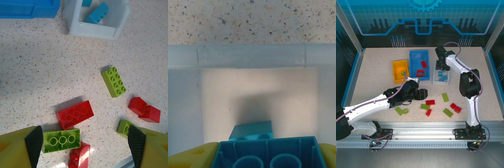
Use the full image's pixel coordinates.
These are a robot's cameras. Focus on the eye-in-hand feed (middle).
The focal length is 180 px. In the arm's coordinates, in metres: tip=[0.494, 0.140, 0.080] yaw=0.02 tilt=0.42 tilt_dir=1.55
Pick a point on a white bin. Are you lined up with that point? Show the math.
White bin: pixel (256, 56)
Spot straight below the gripper: (268, 152)
Error right in the image: about -0.005 m
Error up in the image: about 0.046 m
Image right, in the arm's axes = (cos(yaw), sin(yaw)) = (cos(0.02), sin(0.02)) = (1.000, 0.020)
Image up, in the arm's axes = (-sin(yaw), cos(yaw)) = (-0.020, 1.000)
Move = error right * image right + error up * image up = -0.005 * (1.000, 0.020) + 0.046 * (-0.020, 1.000) = (-0.006, 0.046) m
Goal = tip + move = (0.494, 0.140) + (-0.006, 0.046) = (0.488, 0.186) m
Length of the move = sqrt((-0.006)^2 + 0.046^2) = 0.046 m
Lined up (within 0.02 m)? 0.046 >= 0.02, so no
